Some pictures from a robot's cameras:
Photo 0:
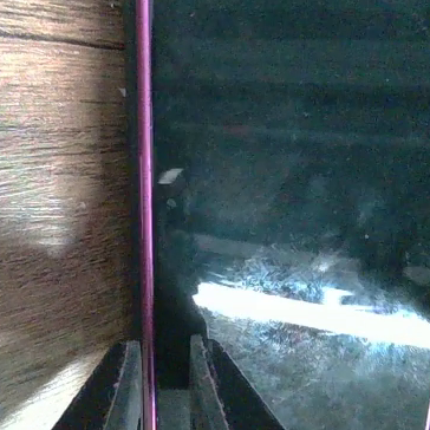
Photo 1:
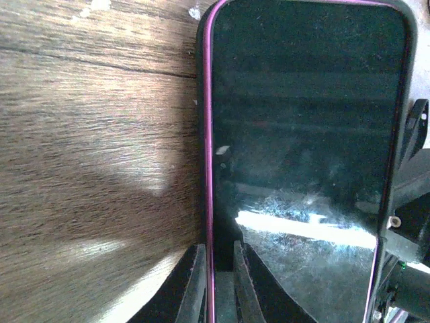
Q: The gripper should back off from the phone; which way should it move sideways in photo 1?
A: left
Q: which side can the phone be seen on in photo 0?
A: right
